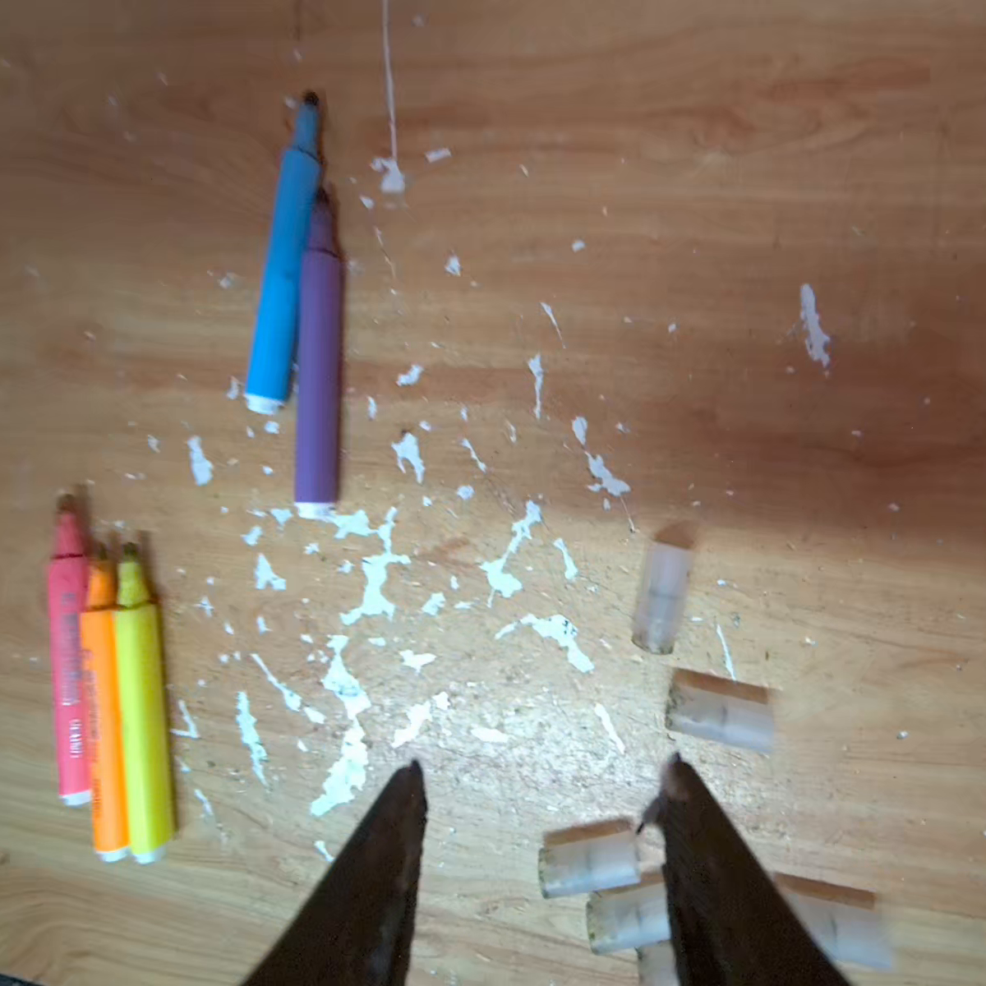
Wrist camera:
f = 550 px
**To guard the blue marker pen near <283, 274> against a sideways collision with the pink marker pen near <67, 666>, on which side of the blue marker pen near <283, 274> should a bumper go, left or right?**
Left

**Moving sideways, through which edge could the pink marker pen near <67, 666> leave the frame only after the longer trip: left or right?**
Right

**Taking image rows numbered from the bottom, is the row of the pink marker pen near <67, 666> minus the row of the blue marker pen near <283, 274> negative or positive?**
Negative

